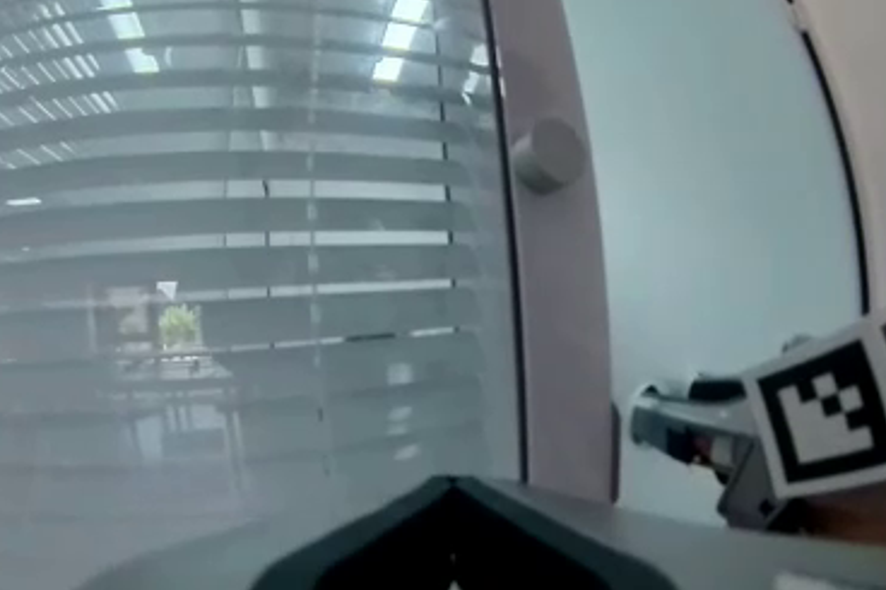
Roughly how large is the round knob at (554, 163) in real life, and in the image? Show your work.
True size: about 3.1 cm
Opposite edges: (525, 134), (573, 182)
Apparent size = sqrt((573 - 525)^2 + (182 - 134)^2) = 68 px
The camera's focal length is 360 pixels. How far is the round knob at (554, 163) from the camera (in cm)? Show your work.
Depth = focal length * true size / apparent size = 360 * 3.1 / 68 = 16.4 cm
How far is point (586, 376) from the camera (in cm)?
16.6
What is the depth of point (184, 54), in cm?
11.5
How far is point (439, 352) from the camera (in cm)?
15.0
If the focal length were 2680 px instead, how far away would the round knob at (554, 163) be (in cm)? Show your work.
Depth = focal length * true size / apparent size = 2680 * 3.1 / 68 = 122.2 cm
